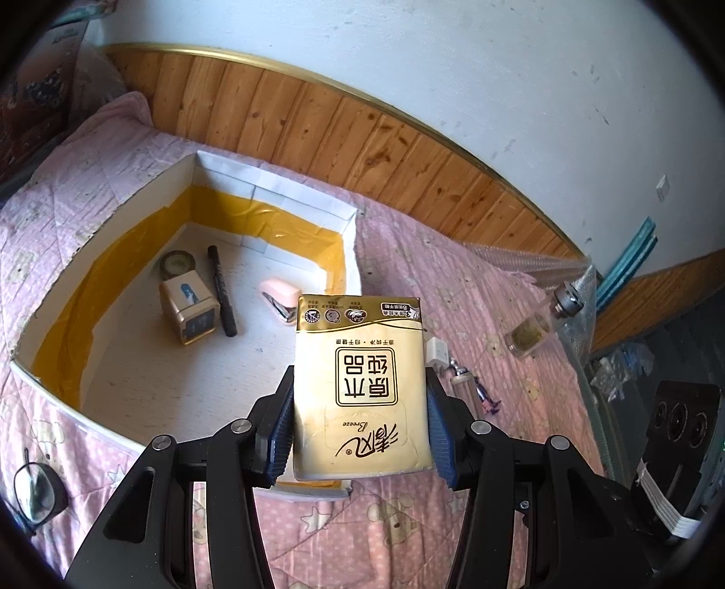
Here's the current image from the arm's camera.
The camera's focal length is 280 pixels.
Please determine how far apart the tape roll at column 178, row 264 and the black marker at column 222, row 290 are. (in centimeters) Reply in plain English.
The distance separating the tape roll at column 178, row 264 and the black marker at column 222, row 290 is roughly 7.2 centimeters.
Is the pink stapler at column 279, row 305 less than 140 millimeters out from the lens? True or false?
false
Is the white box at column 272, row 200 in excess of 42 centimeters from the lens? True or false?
false
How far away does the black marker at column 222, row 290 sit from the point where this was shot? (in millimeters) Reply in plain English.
The distance from the camera to the black marker at column 222, row 290 is 293 millimeters.
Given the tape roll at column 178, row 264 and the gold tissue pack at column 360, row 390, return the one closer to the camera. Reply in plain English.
Out of the tape roll at column 178, row 264 and the gold tissue pack at column 360, row 390, closest to the camera is the gold tissue pack.
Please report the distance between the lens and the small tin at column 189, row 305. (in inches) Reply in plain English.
The small tin at column 189, row 305 lies at roughly 8.9 inches from the camera.
